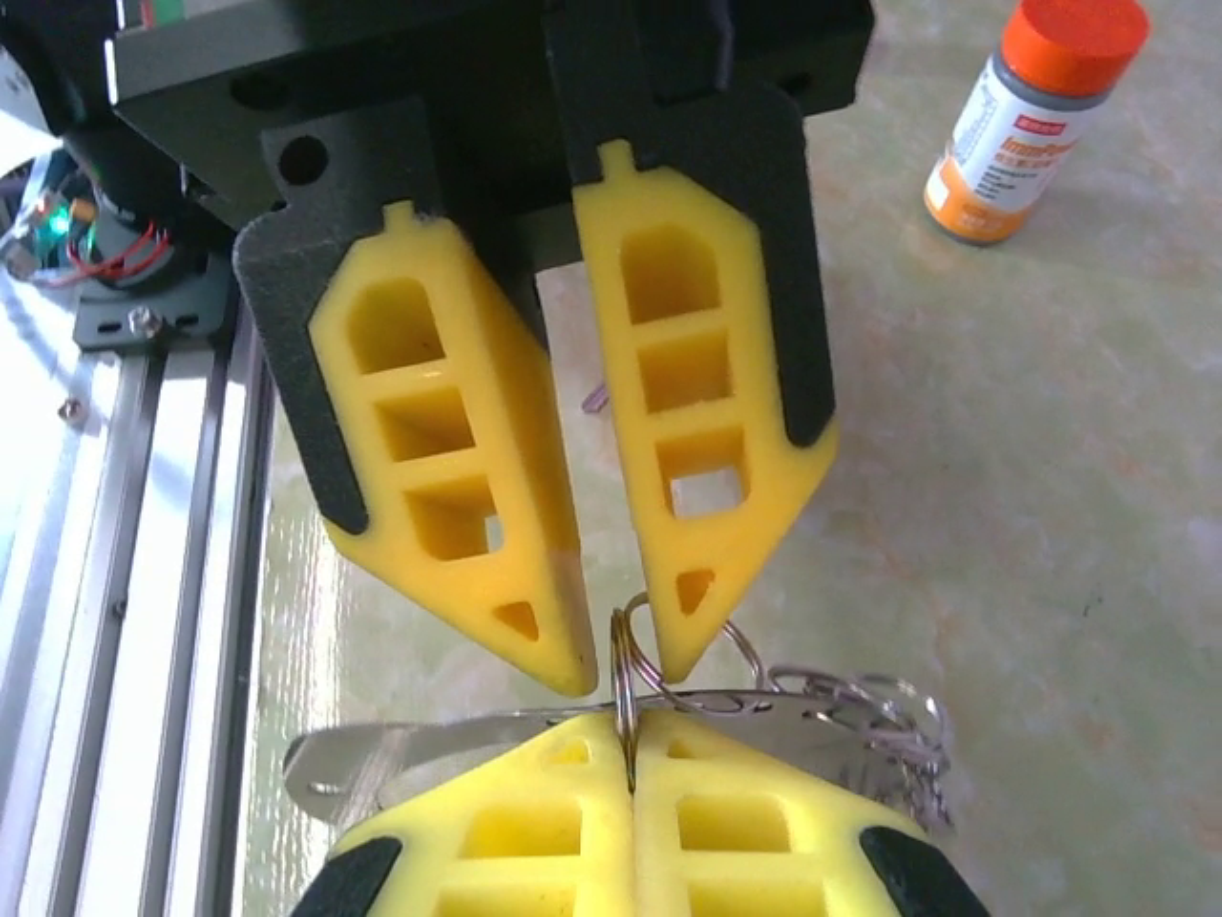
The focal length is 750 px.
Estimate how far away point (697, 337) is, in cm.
8.6
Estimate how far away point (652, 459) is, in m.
0.088
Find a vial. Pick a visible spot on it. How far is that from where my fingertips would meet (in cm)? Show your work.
Where the fingertips would meet: at (630, 751), depth: about 9.3 cm
Vial: at (1062, 56), depth: about 29.3 cm
Ahead = object depth - fingertip depth = 29.3 - 9.3 = 20.0 cm
Right of the fingertips: about 17.6 cm
Down from the fingertips: about -19.7 cm
Straight-line distance = sqrt(ahead^2 + right^2 + down^2) = sqrt(20.0^2 + 17.6^2 + (-19.7)^2) = 33.1 cm
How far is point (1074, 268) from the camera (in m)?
0.381
